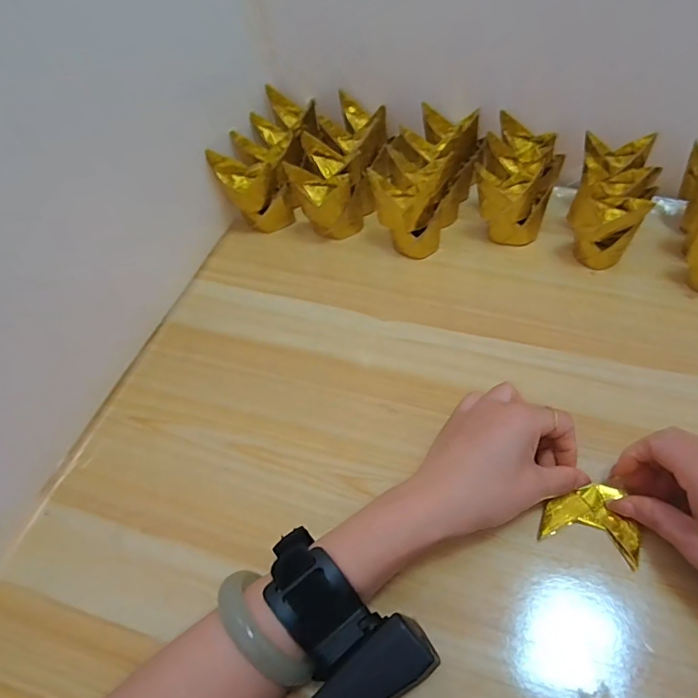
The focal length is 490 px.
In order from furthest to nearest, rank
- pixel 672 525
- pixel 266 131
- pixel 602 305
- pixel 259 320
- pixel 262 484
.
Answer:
1. pixel 266 131
2. pixel 259 320
3. pixel 602 305
4. pixel 262 484
5. pixel 672 525

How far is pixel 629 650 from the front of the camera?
23.7 cm

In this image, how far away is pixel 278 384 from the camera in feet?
1.270

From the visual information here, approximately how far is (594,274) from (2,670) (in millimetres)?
488

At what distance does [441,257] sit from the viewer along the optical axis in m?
0.445

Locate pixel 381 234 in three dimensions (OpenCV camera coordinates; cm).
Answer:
(3.3, -10.7, 47.5)

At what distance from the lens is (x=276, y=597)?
0.233 m

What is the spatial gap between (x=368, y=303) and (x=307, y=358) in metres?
0.075

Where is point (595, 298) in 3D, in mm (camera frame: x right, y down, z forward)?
(205, -42, 385)

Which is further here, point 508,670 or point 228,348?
point 228,348

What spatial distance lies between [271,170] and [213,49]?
0.489 feet

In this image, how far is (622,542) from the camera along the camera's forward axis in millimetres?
265

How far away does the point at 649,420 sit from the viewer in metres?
0.312

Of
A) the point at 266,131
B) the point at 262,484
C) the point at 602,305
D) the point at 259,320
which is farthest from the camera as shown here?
the point at 266,131

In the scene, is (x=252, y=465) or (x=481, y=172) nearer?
(x=252, y=465)

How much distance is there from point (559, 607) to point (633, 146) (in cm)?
38.1

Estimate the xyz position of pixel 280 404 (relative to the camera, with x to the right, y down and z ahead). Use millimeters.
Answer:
(-49, 43, 375)

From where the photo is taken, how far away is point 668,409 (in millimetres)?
314

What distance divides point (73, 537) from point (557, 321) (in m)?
0.378

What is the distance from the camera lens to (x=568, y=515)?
28.1 cm

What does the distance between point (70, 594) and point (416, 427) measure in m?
0.238

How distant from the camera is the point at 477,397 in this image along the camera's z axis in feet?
1.069

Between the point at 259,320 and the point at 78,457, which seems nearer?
the point at 78,457
